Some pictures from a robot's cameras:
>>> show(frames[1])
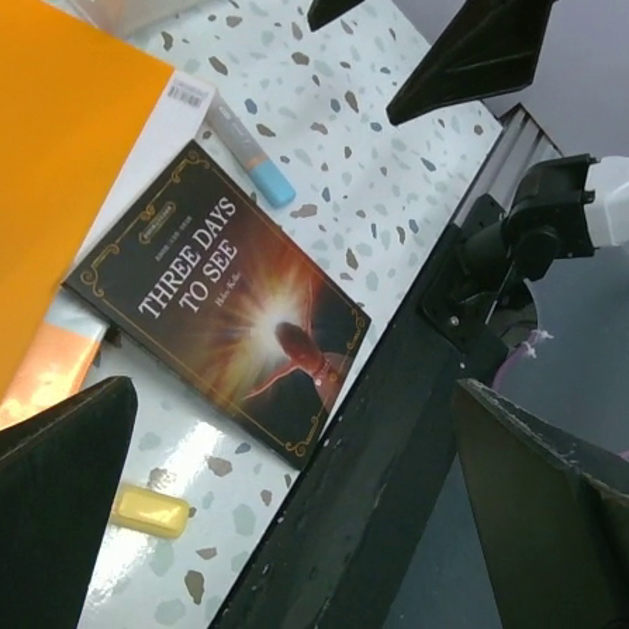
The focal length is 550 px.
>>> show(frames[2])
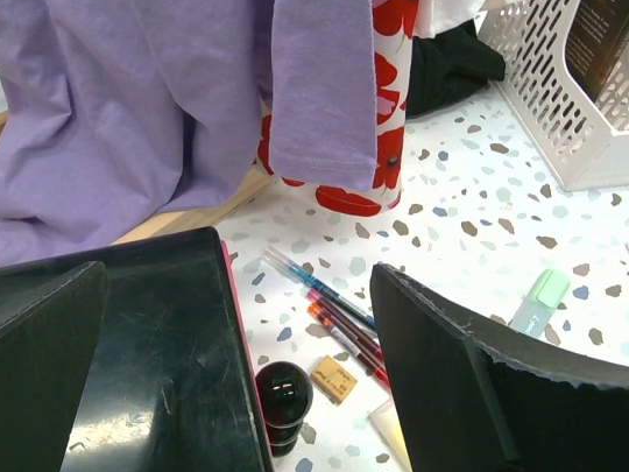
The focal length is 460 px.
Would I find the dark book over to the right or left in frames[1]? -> left
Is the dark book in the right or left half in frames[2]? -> right
